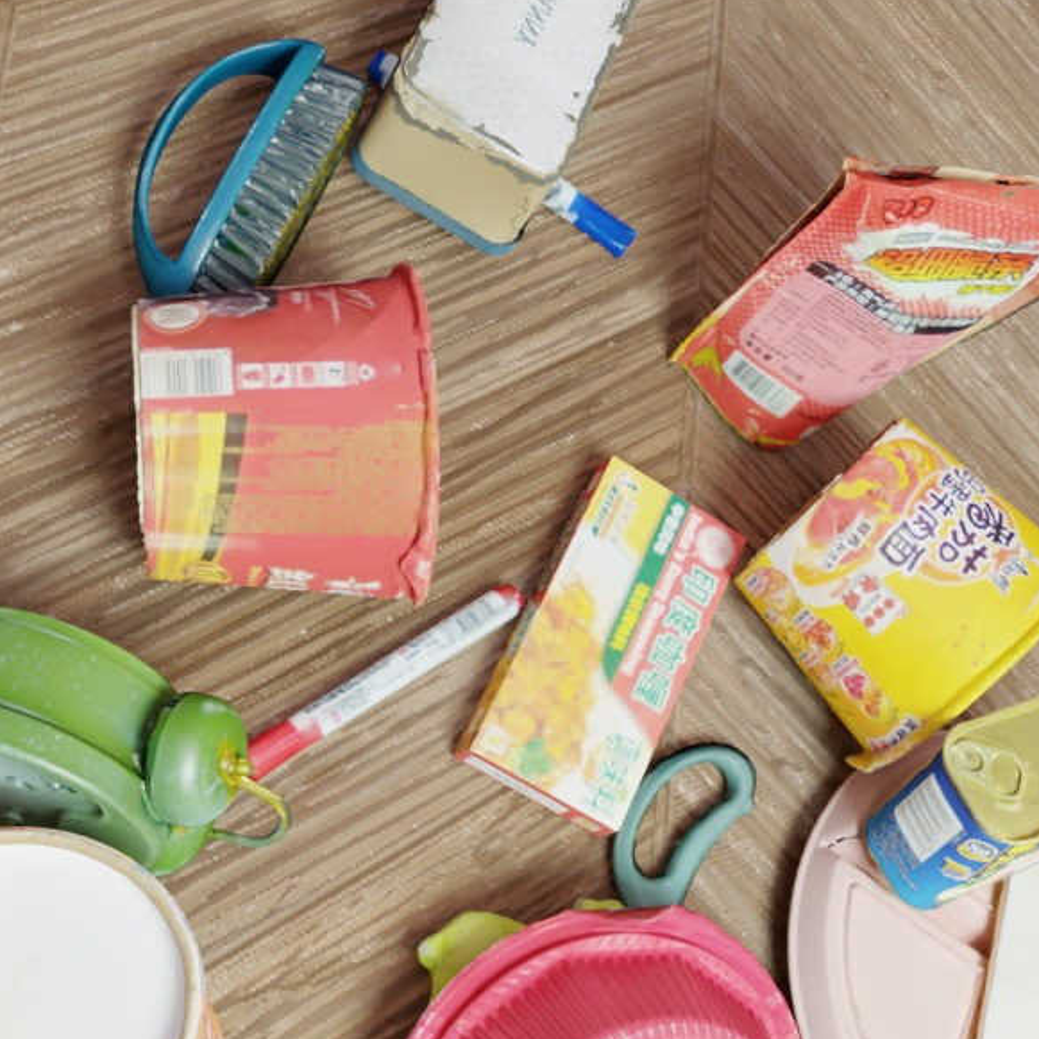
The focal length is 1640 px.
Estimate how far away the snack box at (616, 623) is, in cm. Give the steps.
Opposite edges: (684, 499), (530, 798)
True span across the view ≈ 15.2 cm
Span in pixels = sqrt((684 - 530)^2 + (798 - 499)^2) = 336 px
Distance = focal length * true span / span in pixels = 1640 * 15.2 / 336 = 74.2 cm
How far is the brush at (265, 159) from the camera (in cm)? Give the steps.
Opposite edges: (301, 38), (163, 298)
True span across the view ≈ 12.5 cm
Span in pixels = sqrt((301 - 163)^2 + (298 - 38)^2) = 294 px
Distance = focal length * true span / span in pixels = 1640 * 12.5 / 294 = 69.7 cm
